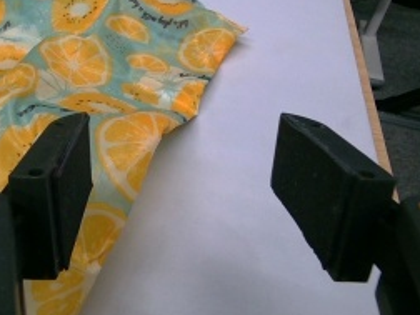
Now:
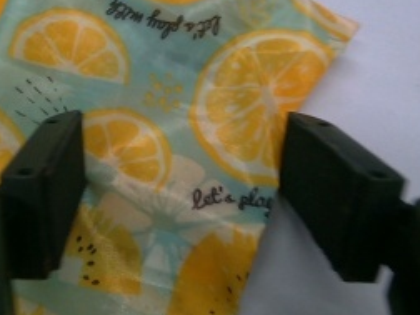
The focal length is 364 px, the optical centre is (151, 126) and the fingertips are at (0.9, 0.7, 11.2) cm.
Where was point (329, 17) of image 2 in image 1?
[234, 24]
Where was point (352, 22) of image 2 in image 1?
[245, 27]
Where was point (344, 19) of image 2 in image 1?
[239, 25]
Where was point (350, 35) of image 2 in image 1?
[244, 31]
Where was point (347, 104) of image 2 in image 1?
[245, 57]
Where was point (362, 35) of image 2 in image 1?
[250, 35]
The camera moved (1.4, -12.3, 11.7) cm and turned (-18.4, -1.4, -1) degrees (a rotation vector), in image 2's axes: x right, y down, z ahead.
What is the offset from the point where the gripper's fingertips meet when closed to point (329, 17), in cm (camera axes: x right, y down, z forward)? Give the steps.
Match in image 1: (234, 24)
Lens distortion: small
With the camera's turn undone = (234, 24) rotated by (18.4, 1.4, 1) degrees = (261, -119)
Parallax in y = -119 - 17 = -136 px
Pixels from centre = -119 - 126 = -245 px
Depth = (focal length * move down - pixels from centre * move ahead) / parallax = (364 * (-12.3) - (-245) * 11.7) / (-136) = (-4477.2 - (-2866.5)) / (-136) = -1610.7 / (-136) = 11.8 cm
Right of the camera = (x - centre x) * depth / focal length = (329 - 151) * 11.8 / 364 = 5.8 cm
Down from the camera = (y - centre y) * depth / focal length = (17 - 126) * 11.8 / 364 = -3.5 cm
Offset = (right, down, depth) - fingertips = (5.8, -3.5, 11.8) - (0.9, 0.7, 11.2) = (4.9, -4.2, 0.6) cm
Would closing now pinch that exact spot? no
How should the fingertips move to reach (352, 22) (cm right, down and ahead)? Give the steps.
Match in image 1: (245, 27)
Lens distortion: small
With the camera's turn undone = (245, 27) rotated by (18.4, 1.4, 1) degrees = (274, -115)
Parallax in y = -115 - 22 = -137 px
Pixels from centre = -115 - 126 = -241 px
Depth = (focal length * move down - pixels from centre * move ahead) / parallax = (364 * (-12.3) - (-241) * 11.7) / (-137) = (-4477.2 - (-2819.7)) / (-137) = -1657.5 / (-137) = 12.1 cm
Right of the camera = (x - centre x) * depth / focal length = (352 - 151) * 12.1 / 364 = 6.7 cm
Down from the camera = (y - centre y) * depth / focal length = (22 - 126) * 12.1 / 364 = -3.5 cm
Offset = (right, down, depth) - fingertips = (6.7, -3.5, 12.1) - (0.9, 0.7, 11.2) = (5.8, -4.2, 0.9) cm
Would closing now pinch that exact spot? no
